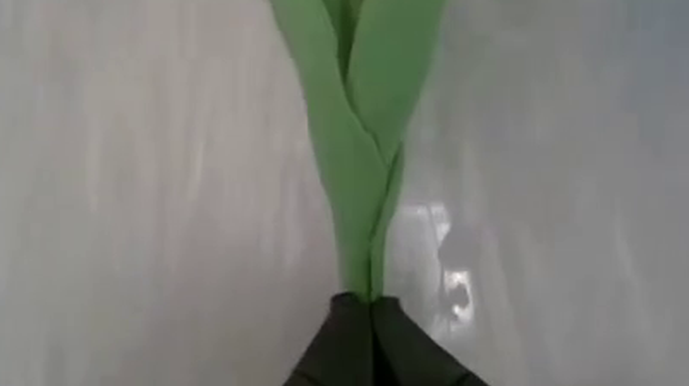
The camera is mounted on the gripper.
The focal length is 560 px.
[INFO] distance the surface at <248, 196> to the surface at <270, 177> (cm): 0.6
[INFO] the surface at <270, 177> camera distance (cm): 10.6
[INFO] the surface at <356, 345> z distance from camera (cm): 8.2
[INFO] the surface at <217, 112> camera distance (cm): 10.7
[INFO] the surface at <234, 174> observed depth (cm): 10.6
